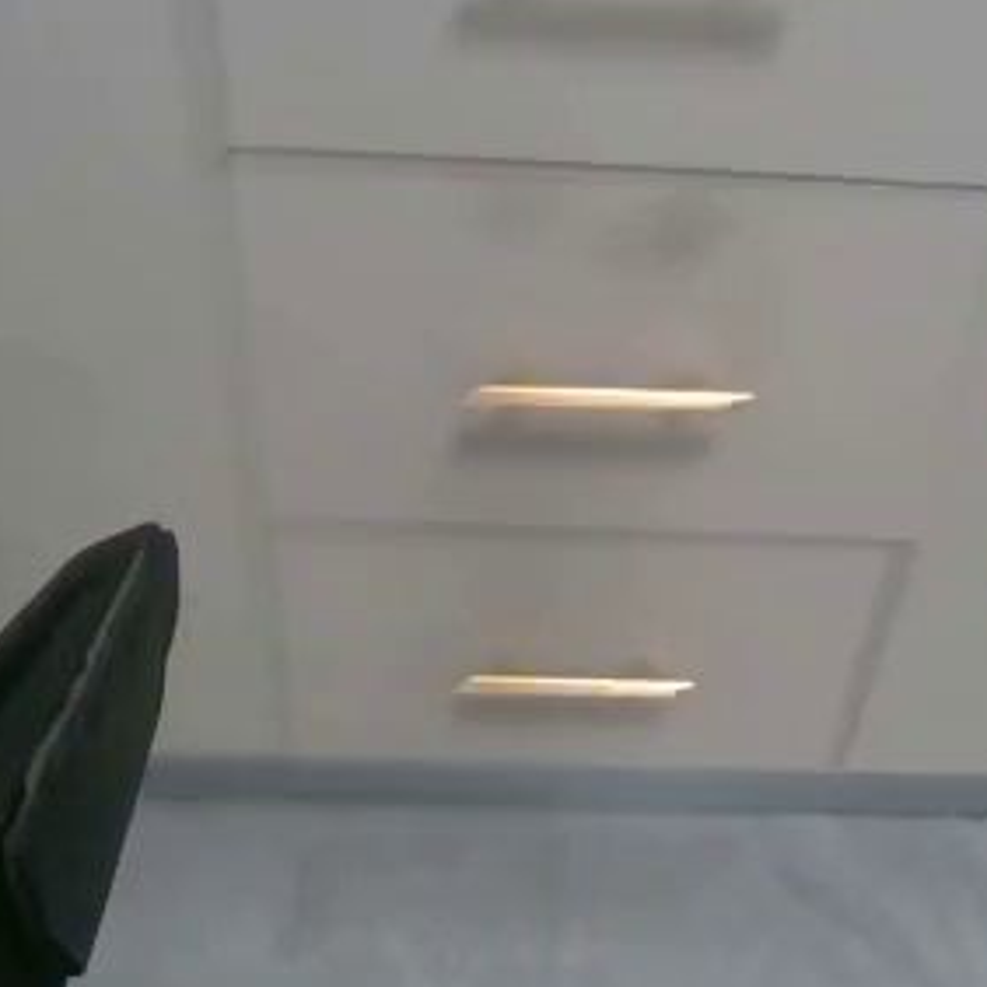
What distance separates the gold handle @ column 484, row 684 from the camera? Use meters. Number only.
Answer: 0.805
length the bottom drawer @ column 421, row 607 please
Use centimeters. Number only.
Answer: 39.2
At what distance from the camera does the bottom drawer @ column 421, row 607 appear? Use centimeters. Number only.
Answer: 76.2
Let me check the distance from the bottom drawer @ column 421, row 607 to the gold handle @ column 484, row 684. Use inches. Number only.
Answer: 3.2
